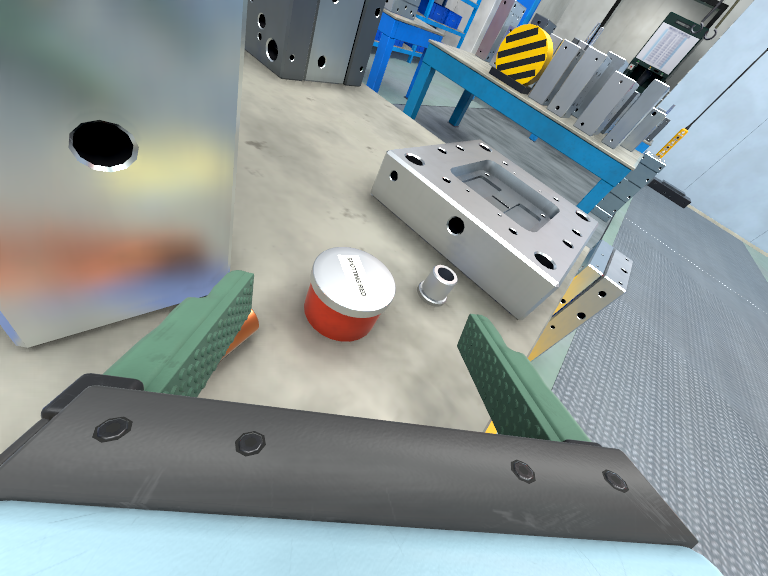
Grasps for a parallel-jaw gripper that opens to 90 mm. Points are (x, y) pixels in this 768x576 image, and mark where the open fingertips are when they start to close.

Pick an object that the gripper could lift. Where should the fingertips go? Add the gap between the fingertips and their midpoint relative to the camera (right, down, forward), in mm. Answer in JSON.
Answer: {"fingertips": [[414, 278], [452, 305]], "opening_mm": 51, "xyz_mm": [55, 5, 356]}

